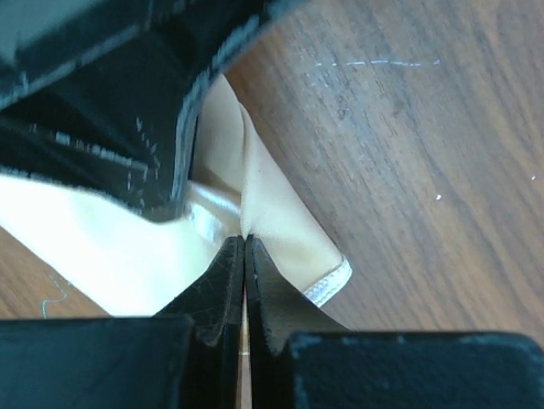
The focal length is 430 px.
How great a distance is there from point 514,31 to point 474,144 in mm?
42

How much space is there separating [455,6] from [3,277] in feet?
0.69

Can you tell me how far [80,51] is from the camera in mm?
58

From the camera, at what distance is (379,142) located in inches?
6.67

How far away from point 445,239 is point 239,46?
0.474ft

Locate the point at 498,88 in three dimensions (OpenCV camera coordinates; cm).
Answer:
(8.5, -4.3, 16.5)

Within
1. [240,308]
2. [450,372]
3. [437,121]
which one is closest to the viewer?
[450,372]

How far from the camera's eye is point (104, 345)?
3.2 cm

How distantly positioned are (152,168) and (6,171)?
0.04 m

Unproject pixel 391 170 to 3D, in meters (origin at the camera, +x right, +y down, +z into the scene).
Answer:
(0.047, -0.014, 0.173)

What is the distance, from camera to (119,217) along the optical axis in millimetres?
152

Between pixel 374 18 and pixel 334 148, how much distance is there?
4.9 cm

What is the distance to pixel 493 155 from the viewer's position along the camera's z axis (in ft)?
0.57

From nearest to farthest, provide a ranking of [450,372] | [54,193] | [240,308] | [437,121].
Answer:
[450,372]
[240,308]
[54,193]
[437,121]

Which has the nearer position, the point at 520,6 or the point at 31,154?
the point at 31,154

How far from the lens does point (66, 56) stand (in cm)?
5.9

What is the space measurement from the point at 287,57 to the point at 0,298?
160 mm

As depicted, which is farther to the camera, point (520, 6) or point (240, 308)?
point (520, 6)

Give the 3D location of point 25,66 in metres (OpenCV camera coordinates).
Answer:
(-0.036, -0.020, 0.061)

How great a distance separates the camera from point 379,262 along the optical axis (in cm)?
18.7

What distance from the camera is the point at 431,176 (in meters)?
0.17

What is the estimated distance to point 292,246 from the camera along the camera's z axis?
157mm

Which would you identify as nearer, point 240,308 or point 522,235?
point 240,308
